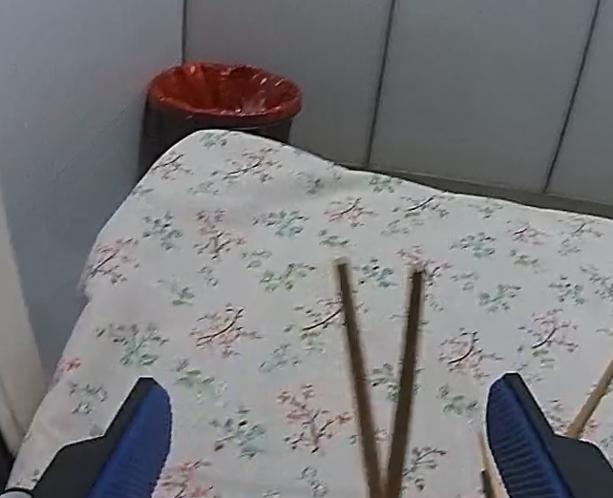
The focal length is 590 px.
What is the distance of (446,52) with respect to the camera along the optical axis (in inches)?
42.35

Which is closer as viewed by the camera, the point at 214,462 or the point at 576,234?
the point at 214,462

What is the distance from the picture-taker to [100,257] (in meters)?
0.479

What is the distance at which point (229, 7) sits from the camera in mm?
1062

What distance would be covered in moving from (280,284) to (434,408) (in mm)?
177

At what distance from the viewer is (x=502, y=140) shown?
3.843ft

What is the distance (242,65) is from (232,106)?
0.138 metres

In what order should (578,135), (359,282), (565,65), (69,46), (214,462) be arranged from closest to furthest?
(214,462) → (359,282) → (69,46) → (565,65) → (578,135)

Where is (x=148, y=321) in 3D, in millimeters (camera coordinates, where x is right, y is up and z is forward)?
(-126, -58, 456)

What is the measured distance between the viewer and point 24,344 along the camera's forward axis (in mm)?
379

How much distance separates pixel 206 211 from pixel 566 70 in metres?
0.857

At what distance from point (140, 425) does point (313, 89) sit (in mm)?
1099

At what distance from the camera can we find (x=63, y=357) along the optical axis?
0.401m

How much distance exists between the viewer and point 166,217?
1.782 feet

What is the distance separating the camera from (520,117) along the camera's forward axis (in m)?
1.135

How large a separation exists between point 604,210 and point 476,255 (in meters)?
0.833

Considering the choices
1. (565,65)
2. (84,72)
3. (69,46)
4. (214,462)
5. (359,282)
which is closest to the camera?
(214,462)

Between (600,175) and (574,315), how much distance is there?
80.8 centimetres

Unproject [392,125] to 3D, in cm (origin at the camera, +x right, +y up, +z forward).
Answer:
(17.5, 25.2, 117.3)

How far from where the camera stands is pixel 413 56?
108.9 centimetres

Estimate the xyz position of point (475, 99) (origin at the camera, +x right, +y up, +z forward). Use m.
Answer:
(0.337, 0.300, 1.124)

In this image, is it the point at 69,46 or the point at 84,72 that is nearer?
the point at 69,46

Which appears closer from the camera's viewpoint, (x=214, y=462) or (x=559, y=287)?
(x=214, y=462)
